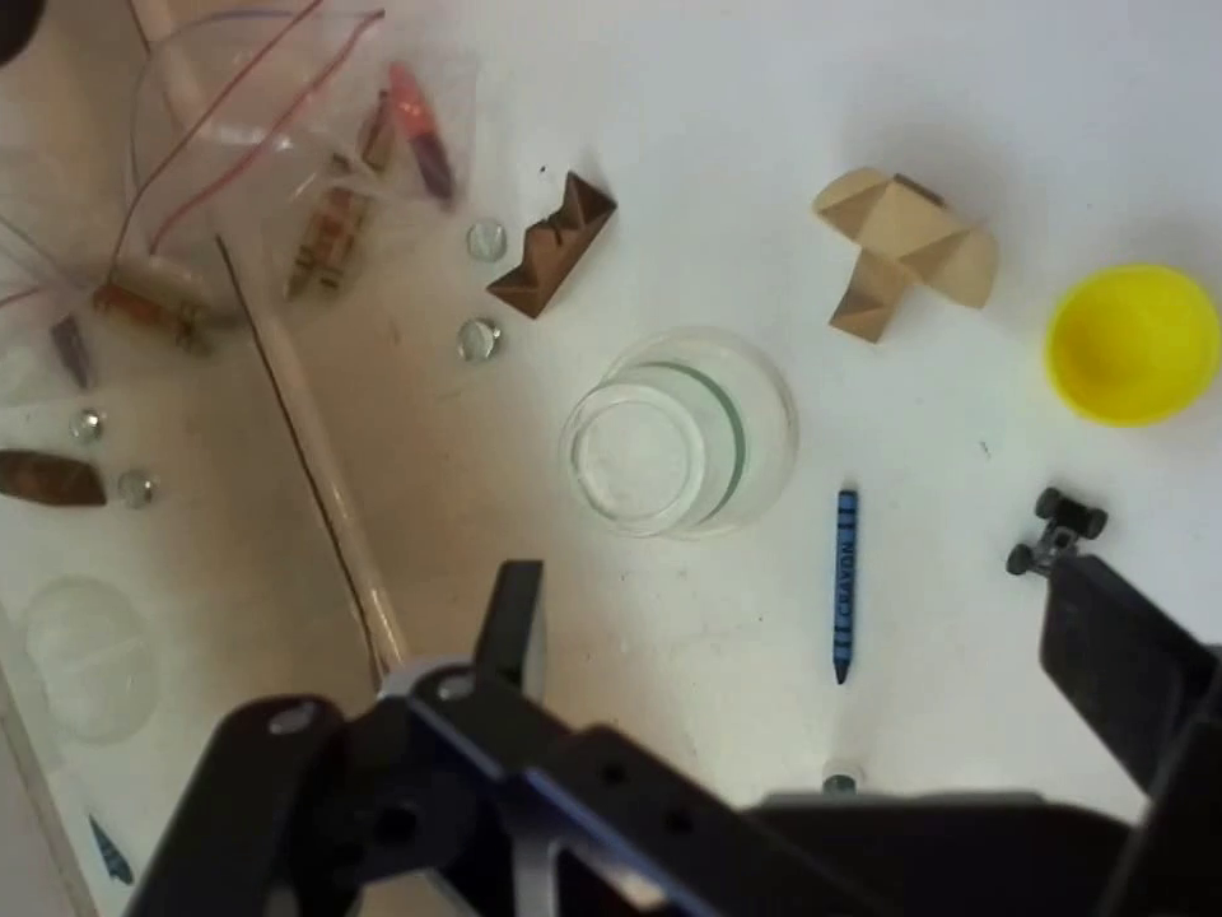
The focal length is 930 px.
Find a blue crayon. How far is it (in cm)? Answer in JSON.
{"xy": [848, 494], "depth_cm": 39.7}
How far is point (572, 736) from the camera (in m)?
0.099
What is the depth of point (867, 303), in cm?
37.7
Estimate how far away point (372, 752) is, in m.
0.111
